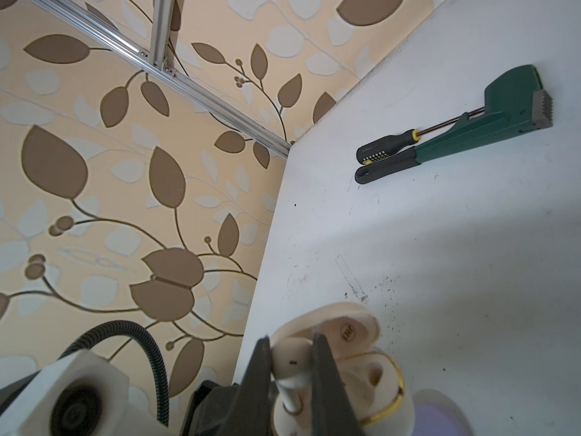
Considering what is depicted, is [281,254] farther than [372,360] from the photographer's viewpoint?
Yes

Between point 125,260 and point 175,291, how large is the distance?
0.12 metres

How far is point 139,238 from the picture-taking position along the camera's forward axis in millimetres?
544

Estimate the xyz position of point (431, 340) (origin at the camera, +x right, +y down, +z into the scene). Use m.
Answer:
(0.127, 0.103, 0.224)

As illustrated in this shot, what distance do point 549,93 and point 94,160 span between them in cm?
73.1

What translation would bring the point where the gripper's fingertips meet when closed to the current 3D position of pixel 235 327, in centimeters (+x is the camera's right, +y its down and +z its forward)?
(-13.8, 21.0, 52.5)

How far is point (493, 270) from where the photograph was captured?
0.20 meters

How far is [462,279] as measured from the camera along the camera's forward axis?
0.727 ft

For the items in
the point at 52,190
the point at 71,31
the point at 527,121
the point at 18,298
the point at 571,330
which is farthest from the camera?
the point at 71,31

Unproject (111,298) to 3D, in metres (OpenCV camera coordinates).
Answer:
(-0.367, 0.154, 0.495)

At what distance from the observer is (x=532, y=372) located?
16.6 cm

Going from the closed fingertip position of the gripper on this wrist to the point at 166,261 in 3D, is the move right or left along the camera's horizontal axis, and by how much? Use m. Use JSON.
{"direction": "left", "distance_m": 0.287}

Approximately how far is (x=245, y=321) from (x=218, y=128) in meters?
0.51

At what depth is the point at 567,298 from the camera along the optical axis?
0.16 meters

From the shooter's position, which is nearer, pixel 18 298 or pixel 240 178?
pixel 18 298

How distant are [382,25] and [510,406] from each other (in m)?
0.55

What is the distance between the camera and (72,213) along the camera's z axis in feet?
1.60

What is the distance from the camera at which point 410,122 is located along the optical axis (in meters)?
0.35

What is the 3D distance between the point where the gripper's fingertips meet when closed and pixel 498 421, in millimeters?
180

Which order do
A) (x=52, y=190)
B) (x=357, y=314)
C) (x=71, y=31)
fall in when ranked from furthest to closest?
(x=71, y=31), (x=52, y=190), (x=357, y=314)

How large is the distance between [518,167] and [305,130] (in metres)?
0.58

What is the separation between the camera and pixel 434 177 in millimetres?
285

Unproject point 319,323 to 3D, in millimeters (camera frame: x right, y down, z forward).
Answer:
(11, 36, 91)

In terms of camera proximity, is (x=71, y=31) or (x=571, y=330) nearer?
(x=571, y=330)

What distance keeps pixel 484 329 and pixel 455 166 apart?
15.4cm

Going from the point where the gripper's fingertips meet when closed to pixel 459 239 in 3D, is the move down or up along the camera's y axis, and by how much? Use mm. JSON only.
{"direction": "up", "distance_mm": 29}

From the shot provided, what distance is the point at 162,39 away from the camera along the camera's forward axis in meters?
0.56
